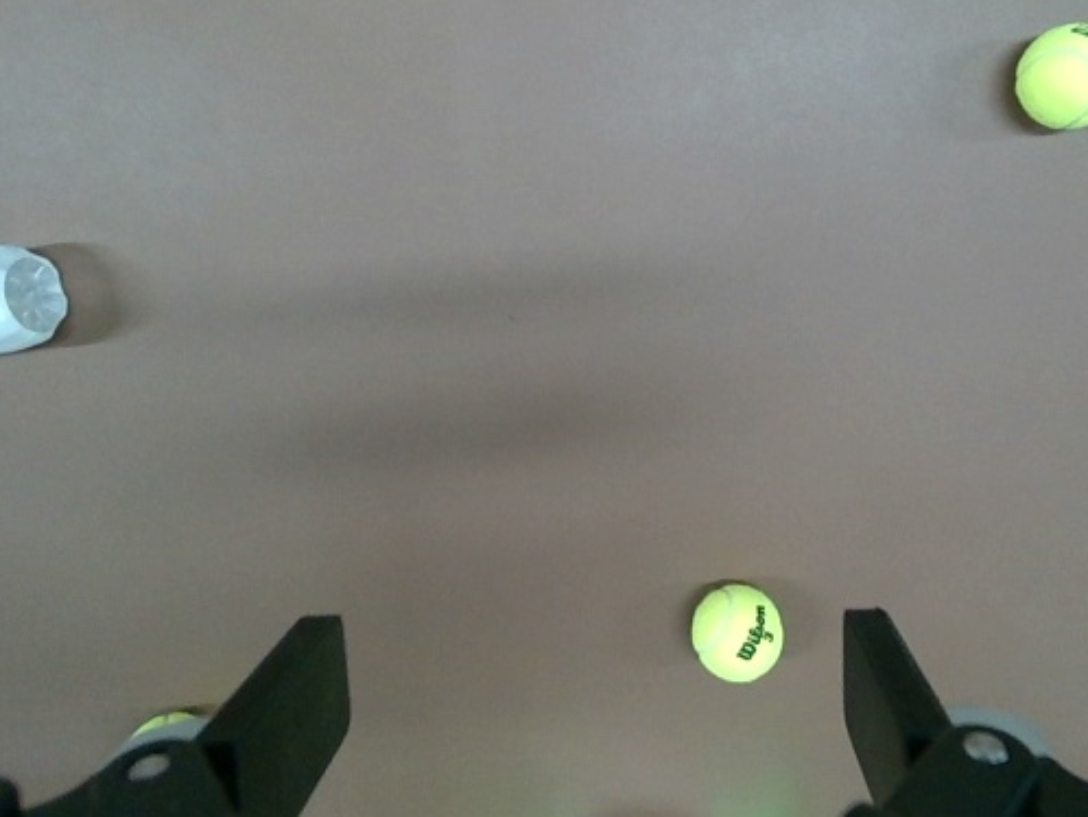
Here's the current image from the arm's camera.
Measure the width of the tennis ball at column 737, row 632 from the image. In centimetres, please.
7.0 cm
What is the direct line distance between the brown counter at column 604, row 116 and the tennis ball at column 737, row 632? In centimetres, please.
38.2 cm
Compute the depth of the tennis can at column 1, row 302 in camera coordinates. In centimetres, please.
54.7 cm
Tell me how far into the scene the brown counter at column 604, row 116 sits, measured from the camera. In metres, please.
0.594 m
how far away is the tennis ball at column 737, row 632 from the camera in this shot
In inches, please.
24.1 in
